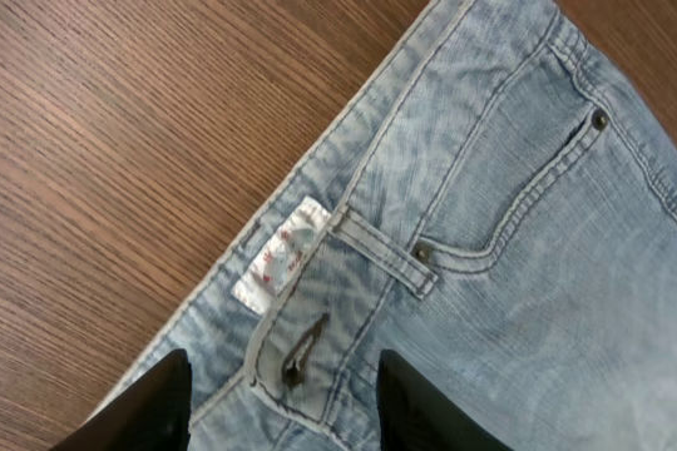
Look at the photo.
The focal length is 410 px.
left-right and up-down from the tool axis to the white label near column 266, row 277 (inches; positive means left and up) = [0.3, -0.9]
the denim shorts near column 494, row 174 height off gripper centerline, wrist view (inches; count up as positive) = 0.3
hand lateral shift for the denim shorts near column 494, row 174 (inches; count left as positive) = -4.0
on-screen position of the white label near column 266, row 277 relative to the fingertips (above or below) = above
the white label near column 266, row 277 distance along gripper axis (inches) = 3.0
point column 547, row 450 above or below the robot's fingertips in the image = below
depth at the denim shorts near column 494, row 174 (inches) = 7.8
